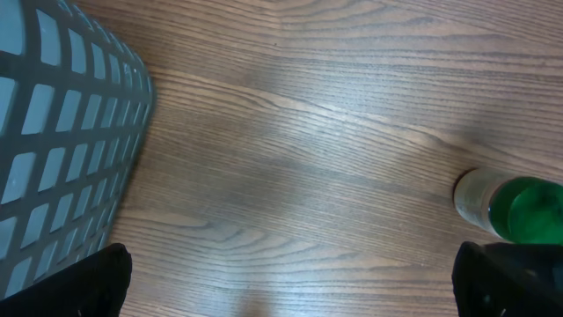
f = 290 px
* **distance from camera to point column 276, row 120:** 32.7 centimeters
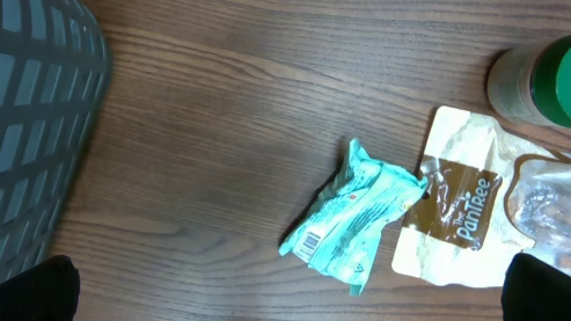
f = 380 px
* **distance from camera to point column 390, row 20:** 31.9 centimeters
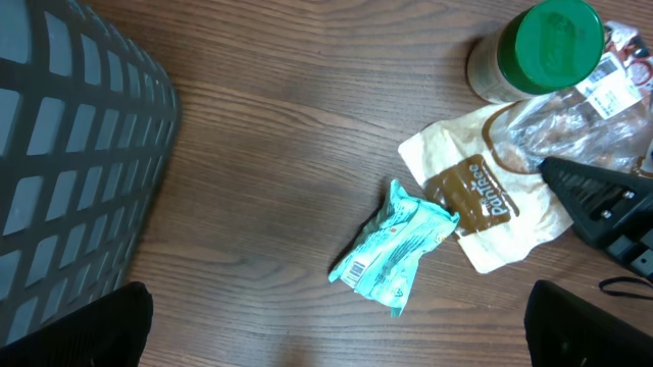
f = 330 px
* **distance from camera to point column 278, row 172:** 33.1 centimeters
